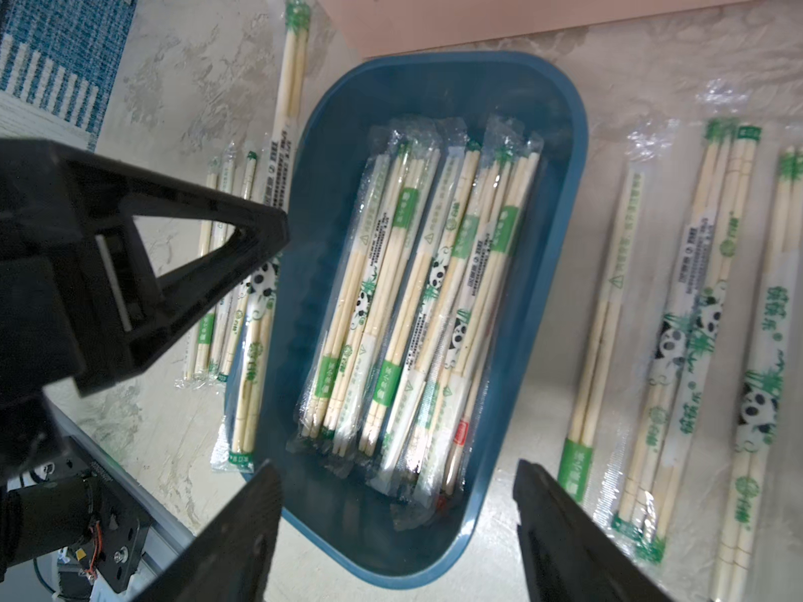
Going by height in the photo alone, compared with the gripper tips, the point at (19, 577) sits lower.
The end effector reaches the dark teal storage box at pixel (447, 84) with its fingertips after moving 0.026 metres to the right, 0.103 metres up and 0.160 metres forward.
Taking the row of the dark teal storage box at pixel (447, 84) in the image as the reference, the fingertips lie below it.
